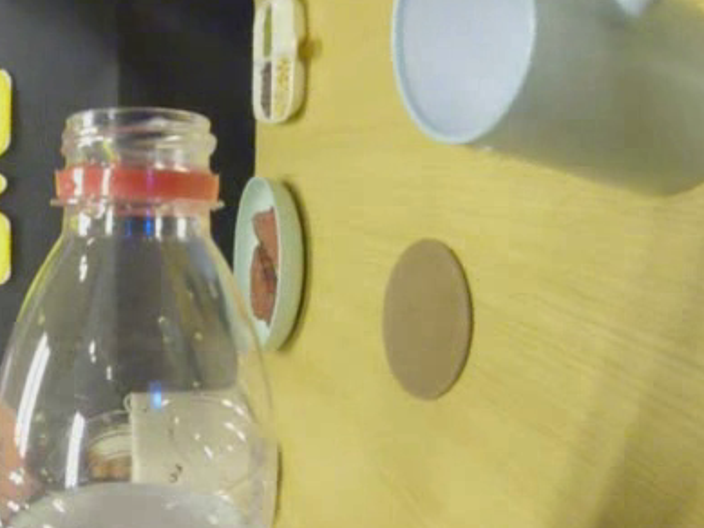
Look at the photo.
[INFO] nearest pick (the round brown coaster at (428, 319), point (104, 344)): point (104, 344)
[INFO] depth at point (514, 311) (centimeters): 29
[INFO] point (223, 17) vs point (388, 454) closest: point (388, 454)
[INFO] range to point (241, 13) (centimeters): 74
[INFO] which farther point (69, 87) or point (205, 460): point (69, 87)
